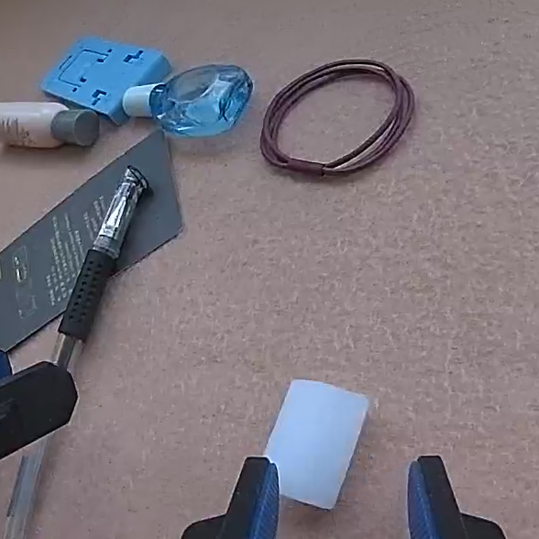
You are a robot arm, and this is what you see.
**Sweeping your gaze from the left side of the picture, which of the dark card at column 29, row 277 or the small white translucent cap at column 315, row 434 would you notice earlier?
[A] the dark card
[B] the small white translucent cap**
A

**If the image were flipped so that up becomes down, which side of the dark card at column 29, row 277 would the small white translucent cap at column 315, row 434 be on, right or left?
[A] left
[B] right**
B

